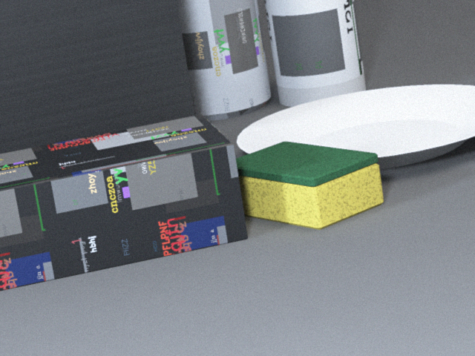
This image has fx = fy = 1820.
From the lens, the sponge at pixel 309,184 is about 1090 mm away.
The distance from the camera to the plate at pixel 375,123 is 1315 mm.
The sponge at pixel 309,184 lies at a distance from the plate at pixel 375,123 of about 236 mm.
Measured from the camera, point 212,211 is 1092 mm away.
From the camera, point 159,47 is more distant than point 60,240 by 173 mm.
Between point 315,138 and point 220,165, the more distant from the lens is point 315,138.
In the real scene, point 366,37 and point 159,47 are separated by 435 mm, point to point.
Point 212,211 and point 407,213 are 118 mm apart.
